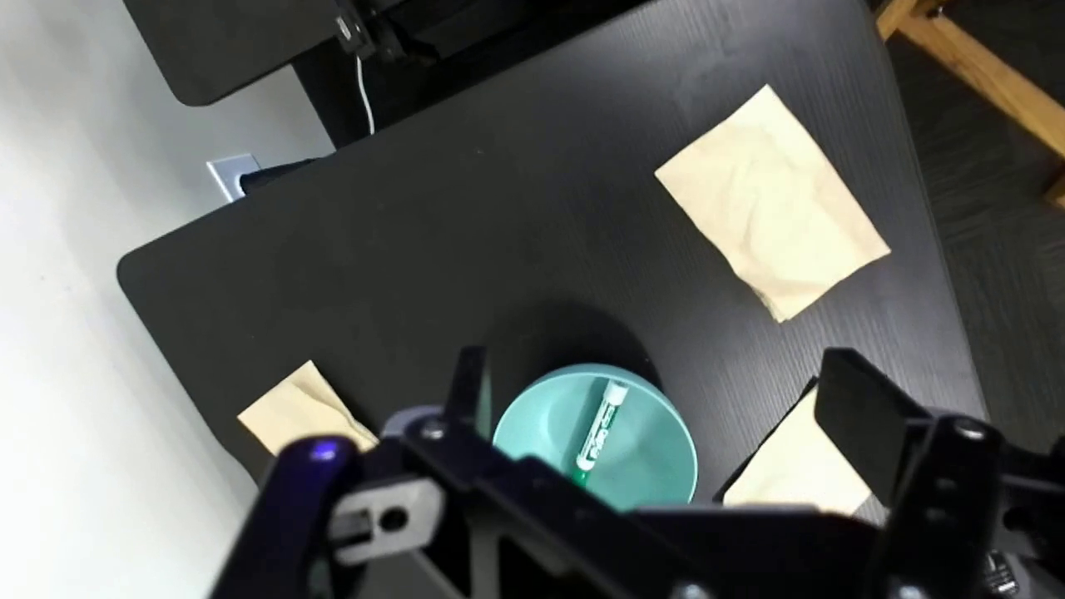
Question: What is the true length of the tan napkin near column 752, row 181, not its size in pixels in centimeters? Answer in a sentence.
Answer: My estimate is 16.7 centimeters.

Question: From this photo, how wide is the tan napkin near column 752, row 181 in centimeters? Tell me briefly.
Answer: Around 10.8 centimeters, I'd say.

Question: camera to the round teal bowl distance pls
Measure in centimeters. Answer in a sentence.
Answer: The camera is 56.5 centimeters from the round teal bowl.

